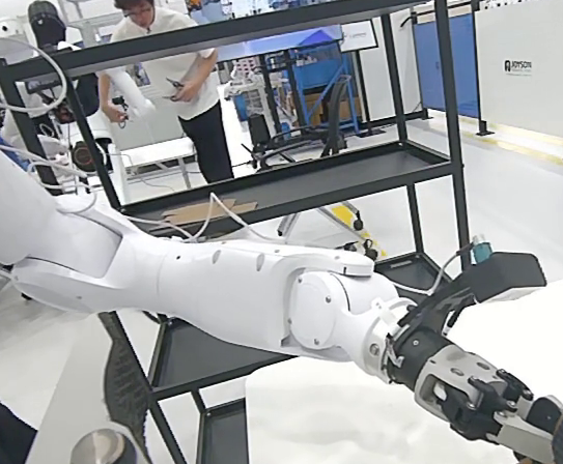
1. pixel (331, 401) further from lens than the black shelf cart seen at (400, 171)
nope
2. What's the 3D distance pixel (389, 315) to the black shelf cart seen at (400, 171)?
0.603 meters
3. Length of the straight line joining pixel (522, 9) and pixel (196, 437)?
2.521 meters
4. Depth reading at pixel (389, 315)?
0.435 meters
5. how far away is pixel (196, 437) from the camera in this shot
1.140 meters
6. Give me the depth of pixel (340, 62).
3.316 meters
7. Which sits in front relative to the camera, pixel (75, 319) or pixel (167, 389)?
pixel (167, 389)
